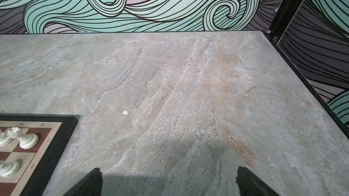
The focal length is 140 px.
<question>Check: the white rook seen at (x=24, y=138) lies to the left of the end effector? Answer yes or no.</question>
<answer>yes</answer>
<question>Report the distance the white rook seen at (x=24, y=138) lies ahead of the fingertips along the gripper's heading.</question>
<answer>6.8 cm</answer>
